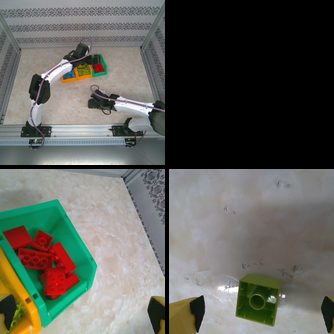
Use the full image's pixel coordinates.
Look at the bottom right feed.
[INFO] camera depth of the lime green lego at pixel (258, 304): 0.109 meters
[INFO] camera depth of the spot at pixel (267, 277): 0.119 meters
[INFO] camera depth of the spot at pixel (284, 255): 0.115 meters
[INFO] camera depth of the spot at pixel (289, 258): 0.114 meters
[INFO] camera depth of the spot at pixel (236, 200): 0.123 meters
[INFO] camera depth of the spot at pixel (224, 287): 0.136 meters
